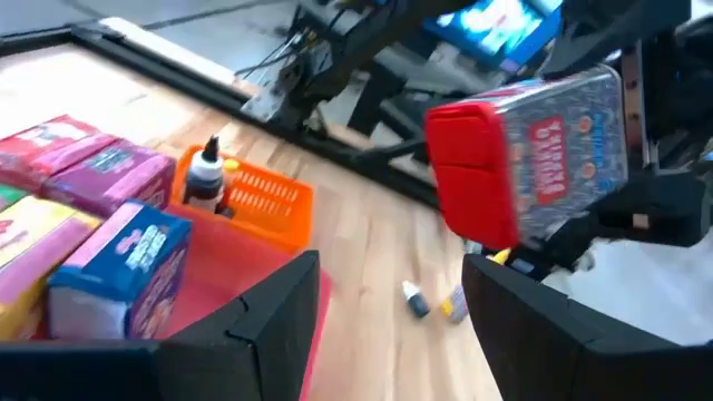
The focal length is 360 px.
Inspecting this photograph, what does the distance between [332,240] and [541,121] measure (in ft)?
1.197

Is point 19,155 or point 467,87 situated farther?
point 467,87

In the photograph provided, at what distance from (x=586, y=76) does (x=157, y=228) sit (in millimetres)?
239

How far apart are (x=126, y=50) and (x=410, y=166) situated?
560mm

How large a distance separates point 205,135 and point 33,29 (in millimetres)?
279

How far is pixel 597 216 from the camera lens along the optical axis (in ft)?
0.826

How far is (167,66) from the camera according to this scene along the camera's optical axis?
62.7cm

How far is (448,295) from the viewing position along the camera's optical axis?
471 mm

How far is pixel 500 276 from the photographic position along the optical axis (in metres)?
0.087

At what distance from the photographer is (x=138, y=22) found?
2.661 meters

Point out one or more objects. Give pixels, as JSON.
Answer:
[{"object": "red cap", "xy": [474, 167]}]

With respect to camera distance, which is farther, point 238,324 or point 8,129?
point 8,129

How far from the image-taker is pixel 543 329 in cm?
6.8

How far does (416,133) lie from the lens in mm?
806

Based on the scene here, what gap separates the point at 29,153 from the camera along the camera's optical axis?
21.6 cm

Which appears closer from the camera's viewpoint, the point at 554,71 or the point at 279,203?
the point at 554,71

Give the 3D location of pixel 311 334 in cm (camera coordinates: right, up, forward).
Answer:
(-1.3, -3.4, 9.4)

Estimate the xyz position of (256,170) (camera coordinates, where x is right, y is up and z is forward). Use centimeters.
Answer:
(-12.3, 3.9, 43.3)
